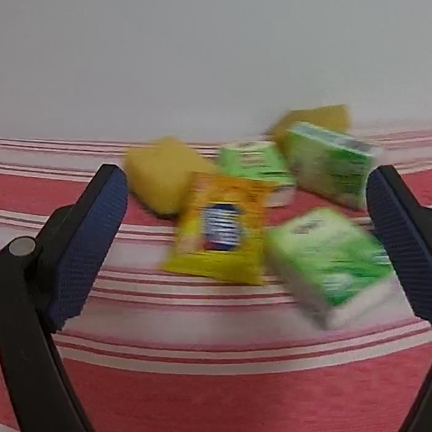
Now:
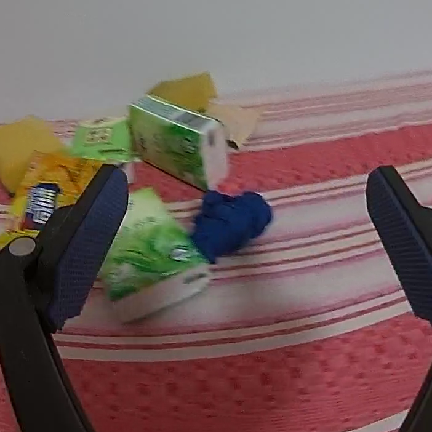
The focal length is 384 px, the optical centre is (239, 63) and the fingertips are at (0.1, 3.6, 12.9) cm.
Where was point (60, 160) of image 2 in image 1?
[231, 181]
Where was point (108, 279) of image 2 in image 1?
[322, 288]
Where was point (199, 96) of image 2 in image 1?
[336, 126]
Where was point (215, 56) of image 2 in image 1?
[331, 87]
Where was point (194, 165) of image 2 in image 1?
[355, 186]
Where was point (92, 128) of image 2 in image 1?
[240, 152]
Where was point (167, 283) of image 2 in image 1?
[375, 287]
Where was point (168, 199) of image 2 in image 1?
[345, 216]
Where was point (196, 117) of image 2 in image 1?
[360, 143]
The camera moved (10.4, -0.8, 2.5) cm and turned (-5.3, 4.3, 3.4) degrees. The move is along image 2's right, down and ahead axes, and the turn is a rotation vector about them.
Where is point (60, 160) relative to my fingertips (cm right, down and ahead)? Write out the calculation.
Match in image 1: (231, 181)
Lens distortion: too large to triangulate
Depth ~ 24.4 cm
Right of the camera ~ -12.7 cm
Down from the camera ~ 6.9 cm
From the fingertips = (right, down, depth) - fingertips = (-12.7, 6.9, 24.4) - (0.1, 3.6, 12.9) = (-12.8, 3.3, 11.5) cm
Between the fingers? no
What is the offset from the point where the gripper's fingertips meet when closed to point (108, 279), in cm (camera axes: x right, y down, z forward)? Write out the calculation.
Match in image 1: (322, 288)
Lens distortion: too large to triangulate
Depth ~ 16.6 cm
Right of the camera ~ -6.7 cm
Down from the camera ~ 11.1 cm
From the fingertips = (right, down, depth) - fingertips = (-6.7, 11.1, 16.6) - (0.1, 3.6, 12.9) = (-6.8, 7.5, 3.7) cm
Between the fingers? no
